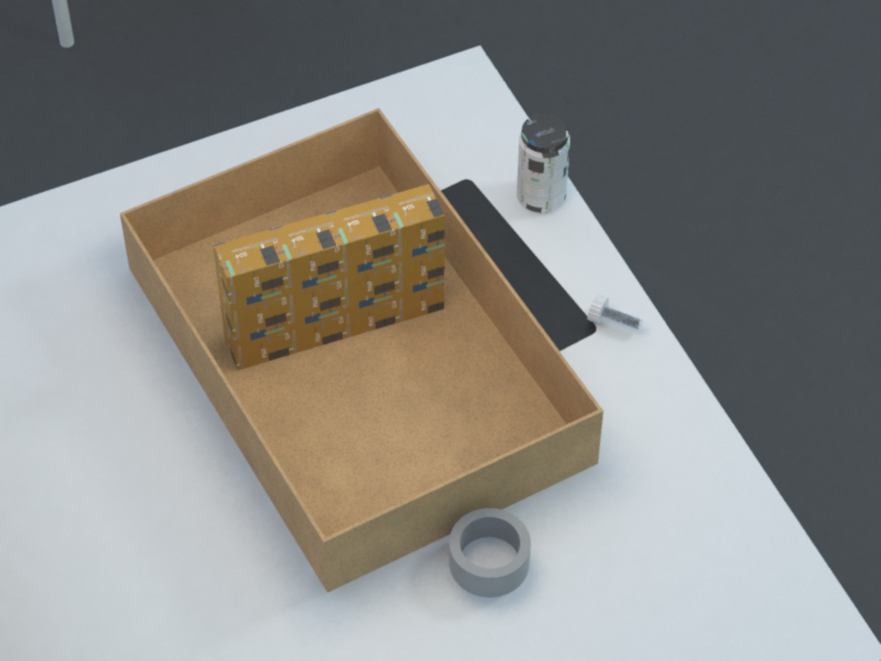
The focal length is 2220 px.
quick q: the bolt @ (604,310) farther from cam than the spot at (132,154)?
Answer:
no
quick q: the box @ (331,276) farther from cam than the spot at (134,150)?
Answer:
no
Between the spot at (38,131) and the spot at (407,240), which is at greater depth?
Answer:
My answer is the spot at (38,131).
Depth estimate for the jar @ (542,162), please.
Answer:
The camera is 3.08m from the jar @ (542,162).
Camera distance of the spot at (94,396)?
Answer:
It's 2.97m away.
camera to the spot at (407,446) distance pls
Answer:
2.92m from the camera.
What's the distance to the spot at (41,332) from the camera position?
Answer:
I'd estimate 3.04m.
